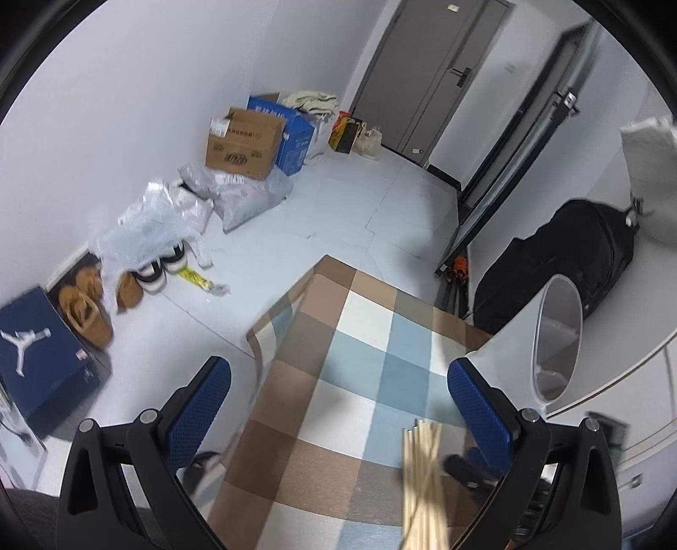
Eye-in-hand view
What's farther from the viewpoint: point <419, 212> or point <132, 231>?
point <419, 212>

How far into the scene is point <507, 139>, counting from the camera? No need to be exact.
57in

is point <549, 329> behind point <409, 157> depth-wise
no

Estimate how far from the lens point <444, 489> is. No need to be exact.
8in

